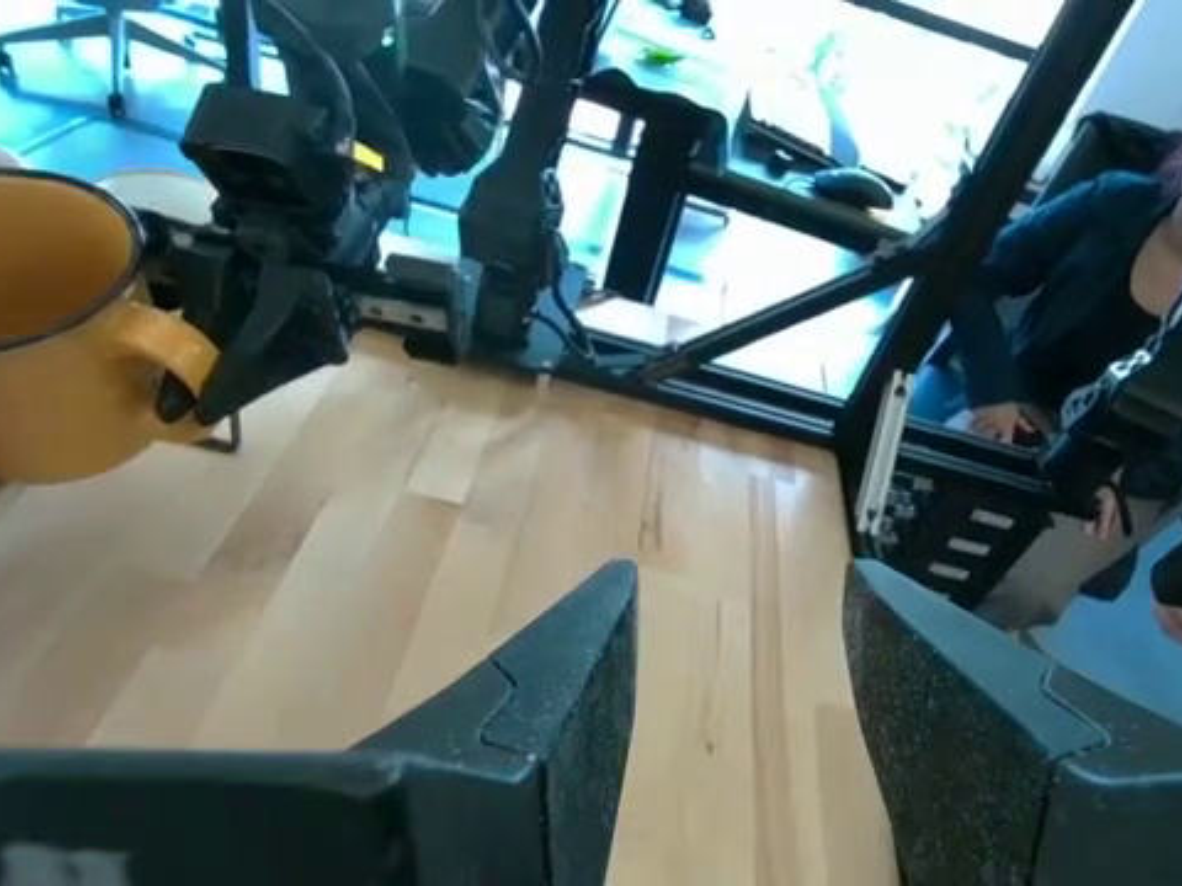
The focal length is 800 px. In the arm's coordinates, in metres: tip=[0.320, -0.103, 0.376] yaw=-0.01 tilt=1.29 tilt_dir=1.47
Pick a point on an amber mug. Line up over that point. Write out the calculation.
Amber mug: pixel (25, 345)
Where the gripper would land: below the image
Error right in the image ≈ -0.220 m
Error up in the image ≈ 0.184 m
Image right, in the arm's axes = (cos(yaw), sin(yaw)) = (cos(-0.01), sin(-0.01)) = (1.000, -0.010)
Image up, in the arm's axes = (-sin(yaw), cos(yaw)) = (0.010, 1.000)
Move = error right × image right + error up × image up = -0.220 × (1.000, -0.010) + 0.184 × (0.010, 1.000) = (-0.218, 0.186) m
Target = tip + move = (0.320, -0.103) + (-0.218, 0.186) = (0.102, 0.083) m
Length of the move = √((-0.218)² + 0.186²) = 0.287 m
Lined up to begin with (within 0.02 m)? 0.287 ≥ 0.02, so no
